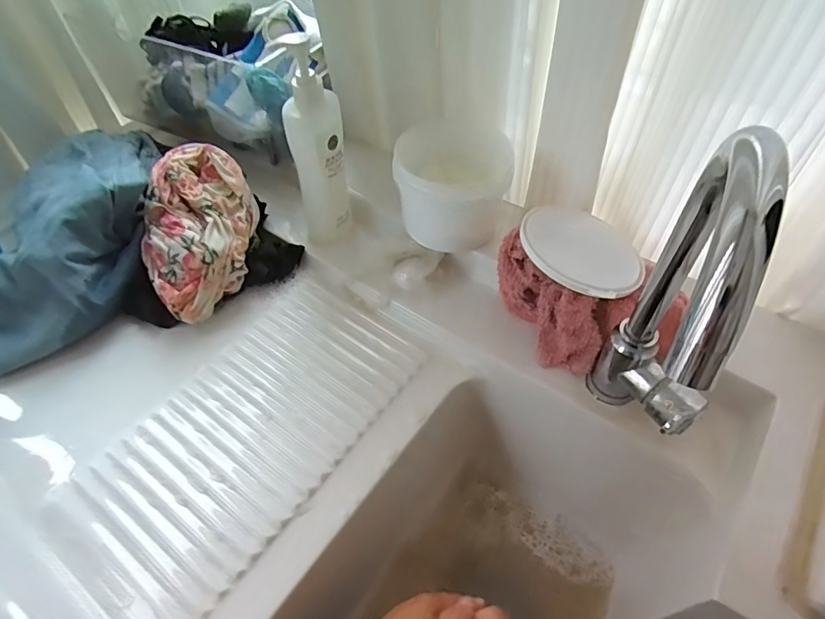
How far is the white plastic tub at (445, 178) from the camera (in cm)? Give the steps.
Endpoints: (450, 120), (450, 252)
Physical span ≈ 14.9 cm
Span in pixels = 252 − 120 = 132 px
Focal length ≈ 500 px
Distance from the camera = focal length × physical span / span in pixels = 500 × 14.9 / 132 = 56.4 cm
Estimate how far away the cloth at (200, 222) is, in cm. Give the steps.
Endpoints: (217, 146), (176, 318)
Physical span ≈ 20.1 cm
Span in pixels = √((217 − 176)² + (318 − 146)²) = 177 px
Distance from the camera = focal length × physical span / span in pixels = 500 × 20.1 / 177 = 56.8 cm
